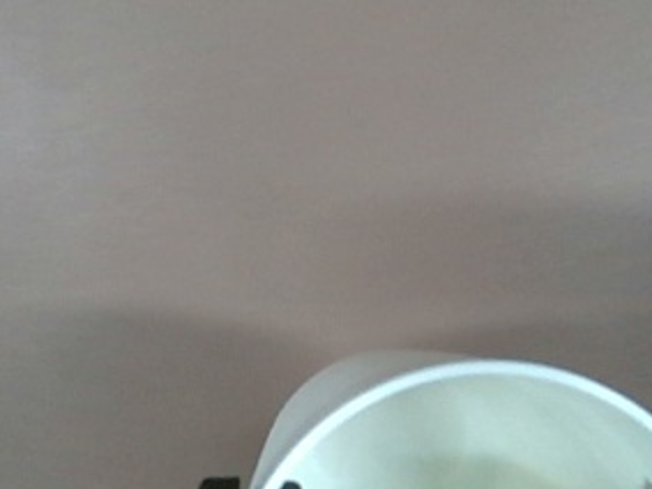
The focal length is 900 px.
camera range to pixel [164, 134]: 25.8 centimetres.
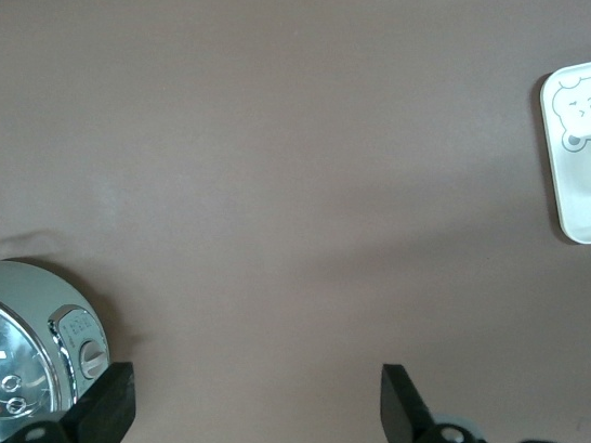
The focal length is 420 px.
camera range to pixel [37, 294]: 43.7 centimetres.
